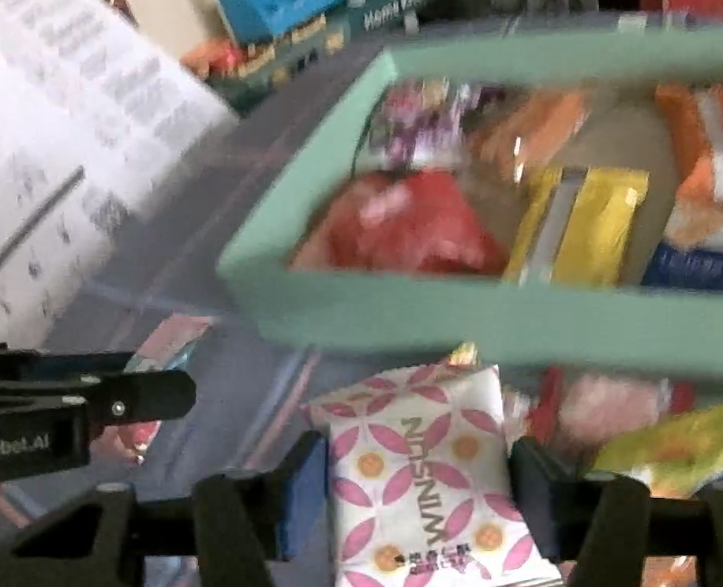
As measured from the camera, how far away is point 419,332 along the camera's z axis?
263 mm

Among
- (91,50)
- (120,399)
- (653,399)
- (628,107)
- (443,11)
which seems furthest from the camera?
(443,11)

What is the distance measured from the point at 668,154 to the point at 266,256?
9.78 inches

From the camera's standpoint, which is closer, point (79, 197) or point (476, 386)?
point (476, 386)

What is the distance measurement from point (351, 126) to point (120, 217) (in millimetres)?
313

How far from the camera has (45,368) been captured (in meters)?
0.23

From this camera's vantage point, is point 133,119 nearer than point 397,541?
No

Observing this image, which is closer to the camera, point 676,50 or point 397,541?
point 397,541

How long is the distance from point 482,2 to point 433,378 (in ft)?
3.52

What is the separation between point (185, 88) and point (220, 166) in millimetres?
251

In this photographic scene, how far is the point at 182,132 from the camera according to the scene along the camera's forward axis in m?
0.67

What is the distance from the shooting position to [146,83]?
66.3cm

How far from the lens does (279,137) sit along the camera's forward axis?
514mm

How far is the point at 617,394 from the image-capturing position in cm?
21.6

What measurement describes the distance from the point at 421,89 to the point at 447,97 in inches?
1.00

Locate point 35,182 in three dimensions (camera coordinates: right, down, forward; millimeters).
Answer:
(-347, -117, 543)

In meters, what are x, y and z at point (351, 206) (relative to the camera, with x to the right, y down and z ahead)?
(-0.006, -0.054, 0.362)

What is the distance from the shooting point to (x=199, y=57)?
91.0 centimetres

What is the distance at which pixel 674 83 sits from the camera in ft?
1.10

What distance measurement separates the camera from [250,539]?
0.07 m

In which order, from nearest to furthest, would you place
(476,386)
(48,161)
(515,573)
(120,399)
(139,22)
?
(515,573) → (476,386) → (120,399) → (48,161) → (139,22)

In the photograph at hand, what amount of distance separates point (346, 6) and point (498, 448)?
95.0 centimetres

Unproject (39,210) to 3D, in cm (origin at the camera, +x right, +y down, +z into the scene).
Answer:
(-33.5, -8.6, 53.6)
